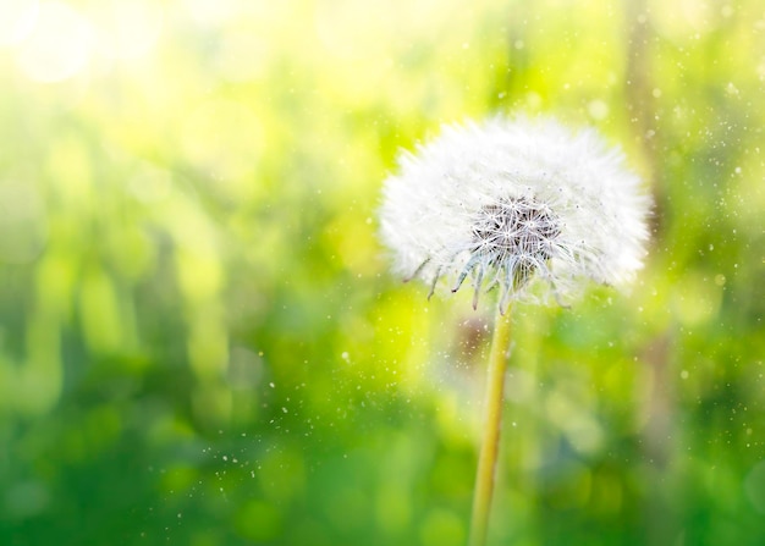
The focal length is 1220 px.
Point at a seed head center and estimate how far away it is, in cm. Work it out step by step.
Pixel: (515, 230)
Endpoints: (473, 233), (560, 227)
Apparent size = √((560 − 473)² + (233 − 227)²) = 87 px
Actual size ≈ 1.5 cm
Distance from the camera = focal length × actual size ÷ apparent size = 1220 × 1.5 ÷ 87 = 21.0 cm
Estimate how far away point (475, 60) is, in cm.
25.9
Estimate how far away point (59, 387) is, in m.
0.26
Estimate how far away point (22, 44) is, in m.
0.26
